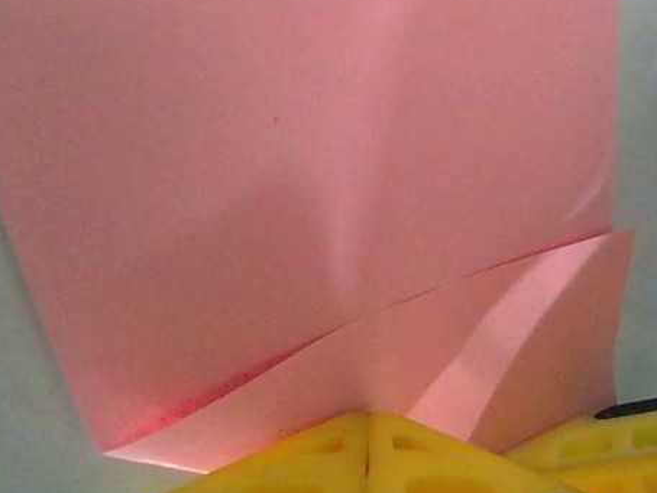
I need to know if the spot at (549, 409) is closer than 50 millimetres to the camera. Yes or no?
no
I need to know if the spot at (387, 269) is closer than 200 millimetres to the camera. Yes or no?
yes
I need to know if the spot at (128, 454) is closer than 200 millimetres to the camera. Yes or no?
yes
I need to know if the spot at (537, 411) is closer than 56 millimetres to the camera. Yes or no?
no
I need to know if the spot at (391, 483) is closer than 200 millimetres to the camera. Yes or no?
yes
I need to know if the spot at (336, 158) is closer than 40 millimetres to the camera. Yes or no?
no
